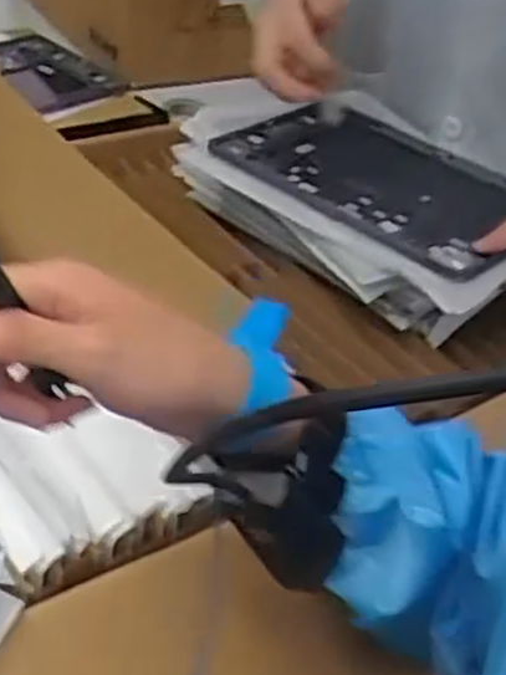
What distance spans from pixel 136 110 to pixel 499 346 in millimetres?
470

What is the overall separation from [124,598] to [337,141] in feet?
1.543

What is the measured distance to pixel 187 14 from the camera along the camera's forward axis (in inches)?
44.58

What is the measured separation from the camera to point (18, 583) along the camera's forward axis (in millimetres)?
477

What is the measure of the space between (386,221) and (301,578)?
367 mm

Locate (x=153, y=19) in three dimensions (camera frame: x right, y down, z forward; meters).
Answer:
(-0.121, -0.381, 1.118)

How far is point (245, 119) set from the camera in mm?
811

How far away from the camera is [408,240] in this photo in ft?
2.241

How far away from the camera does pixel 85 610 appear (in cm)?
44.7

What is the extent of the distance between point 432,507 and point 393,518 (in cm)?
1.8

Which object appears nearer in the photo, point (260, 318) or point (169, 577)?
point (260, 318)

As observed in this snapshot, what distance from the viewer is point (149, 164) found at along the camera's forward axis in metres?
0.853

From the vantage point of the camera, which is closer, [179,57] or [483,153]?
[483,153]

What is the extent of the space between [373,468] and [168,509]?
159 mm

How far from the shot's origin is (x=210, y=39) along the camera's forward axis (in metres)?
1.082

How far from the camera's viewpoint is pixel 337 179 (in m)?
0.744

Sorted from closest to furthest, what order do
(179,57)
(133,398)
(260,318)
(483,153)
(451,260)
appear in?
(133,398) < (260,318) < (451,260) < (483,153) < (179,57)

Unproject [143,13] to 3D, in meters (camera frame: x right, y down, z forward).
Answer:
(-0.131, -0.383, 1.102)

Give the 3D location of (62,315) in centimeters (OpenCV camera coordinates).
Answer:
(-7.5, -0.9, 35.4)

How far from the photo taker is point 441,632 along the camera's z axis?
0.465 metres

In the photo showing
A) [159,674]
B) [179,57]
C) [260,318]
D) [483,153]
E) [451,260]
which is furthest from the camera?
[179,57]

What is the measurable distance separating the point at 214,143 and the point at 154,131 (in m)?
0.166

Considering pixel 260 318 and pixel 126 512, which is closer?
pixel 260 318
